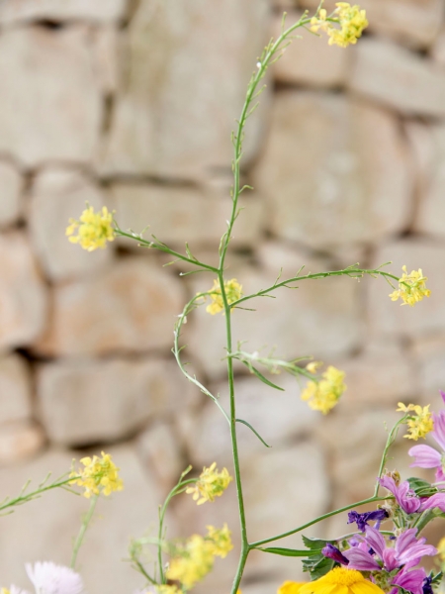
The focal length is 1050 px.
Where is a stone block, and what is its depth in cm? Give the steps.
Location: (280, 319)
Edge pixels: (185, 331), (359, 307)
Size in pixels = √((359 − 185)² + (331 − 307)²) = 176 px
True size ≈ 28.9 cm
Depth = focal length × true size ÷ size in pixels = 1050 × 28.9 ÷ 176 = 172.4 cm
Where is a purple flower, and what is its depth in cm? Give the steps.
Location: (386, 553)
Edge pixels: (344, 555), (433, 546)
Size in pixels = √((433 − 344)² + (555 − 546)²) = 89 px
True size ≈ 4.6 cm
Depth = focal length × true size ÷ size in pixels = 1050 × 4.6 ÷ 89 = 54.3 cm
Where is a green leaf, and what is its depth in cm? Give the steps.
Location: (292, 551)
Edge pixels: (259, 549), (320, 553)
Size in pixels = √((320 − 259)² + (553 − 549)²) = 61 px
True size ≈ 3.2 cm
Depth = focal length × true size ÷ size in pixels = 1050 × 3.2 ÷ 61 = 55.1 cm
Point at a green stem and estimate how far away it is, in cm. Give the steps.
Location: (314, 276)
Edge pixels: (231, 304), (396, 276)
Size in pixels = √((396 − 231)² + (304 − 276)²) = 167 px
True size ≈ 9.6 cm
Depth = focal length × true size ÷ size in pixels = 1050 × 9.6 ÷ 167 = 60.4 cm
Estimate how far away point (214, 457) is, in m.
1.678
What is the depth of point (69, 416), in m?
1.553
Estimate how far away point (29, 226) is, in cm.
148.8
